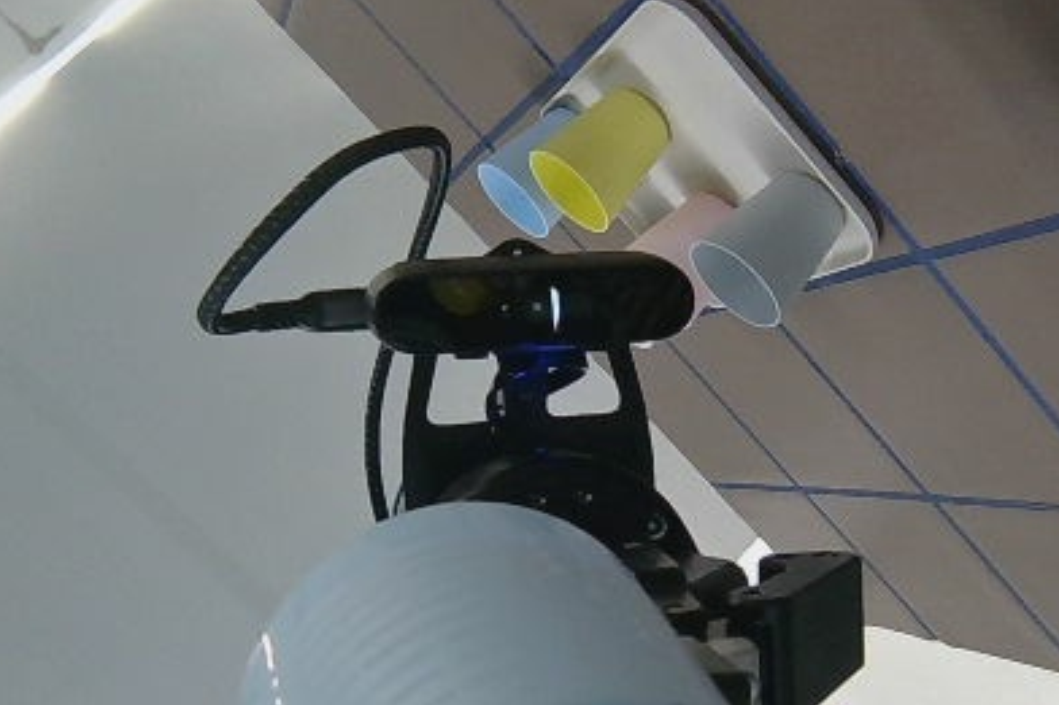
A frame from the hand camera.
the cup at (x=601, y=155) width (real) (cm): 6.3
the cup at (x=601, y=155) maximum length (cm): 10.0
